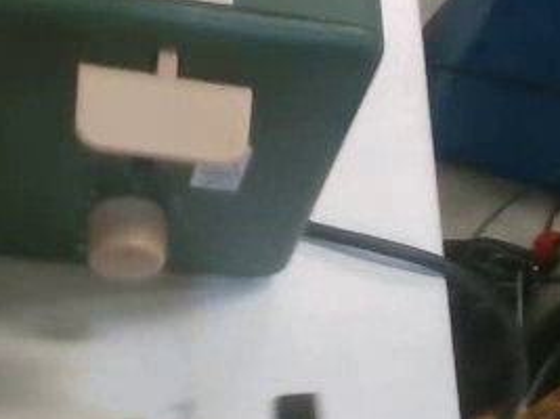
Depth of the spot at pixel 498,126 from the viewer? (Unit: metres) 1.171 metres
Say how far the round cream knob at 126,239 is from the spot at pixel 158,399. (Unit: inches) 2.8 inches
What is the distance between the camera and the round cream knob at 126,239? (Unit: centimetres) 42.9 centimetres
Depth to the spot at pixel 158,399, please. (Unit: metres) 0.465 metres
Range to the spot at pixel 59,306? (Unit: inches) 18.6 inches
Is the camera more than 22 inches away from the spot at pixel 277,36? no
